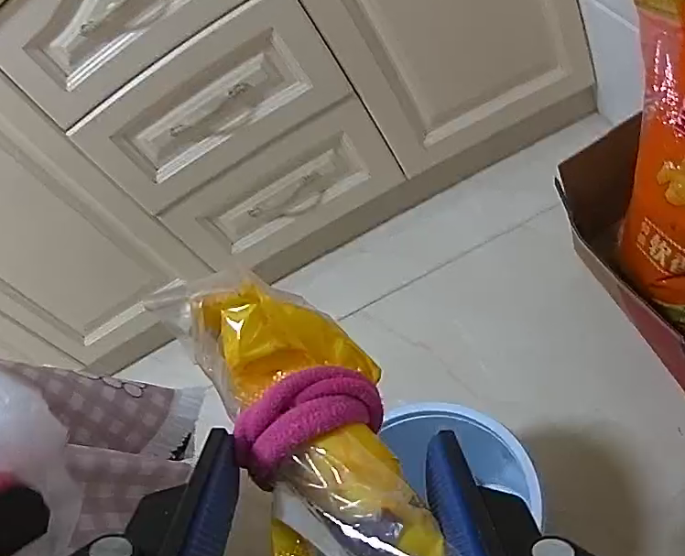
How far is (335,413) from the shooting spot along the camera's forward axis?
0.371 feet

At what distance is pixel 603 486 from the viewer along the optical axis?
675mm

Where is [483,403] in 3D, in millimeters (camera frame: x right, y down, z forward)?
(213, 188, 824)

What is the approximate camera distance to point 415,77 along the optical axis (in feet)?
2.859

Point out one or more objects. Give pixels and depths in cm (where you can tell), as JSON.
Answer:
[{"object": "pink hair tie", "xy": [307, 418]}, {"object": "light blue bin", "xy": [485, 445]}, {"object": "yellow packet", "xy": [292, 343], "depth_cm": 12.6}]

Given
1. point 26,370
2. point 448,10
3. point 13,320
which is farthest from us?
point 13,320

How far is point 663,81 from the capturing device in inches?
22.25

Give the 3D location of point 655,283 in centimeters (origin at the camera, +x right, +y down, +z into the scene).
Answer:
(41.2, 0.3, 66.6)

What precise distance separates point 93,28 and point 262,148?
0.338 meters

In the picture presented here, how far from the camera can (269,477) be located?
0.365ft

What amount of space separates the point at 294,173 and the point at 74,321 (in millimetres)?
553

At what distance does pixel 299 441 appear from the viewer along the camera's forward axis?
11.0 centimetres

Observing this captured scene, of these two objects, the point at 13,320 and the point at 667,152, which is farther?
the point at 13,320

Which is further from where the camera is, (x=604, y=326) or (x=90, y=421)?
(x=604, y=326)

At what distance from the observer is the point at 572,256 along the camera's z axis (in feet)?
2.910

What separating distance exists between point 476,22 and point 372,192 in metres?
0.366

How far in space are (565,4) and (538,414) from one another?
66.3 centimetres

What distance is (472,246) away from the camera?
0.985m
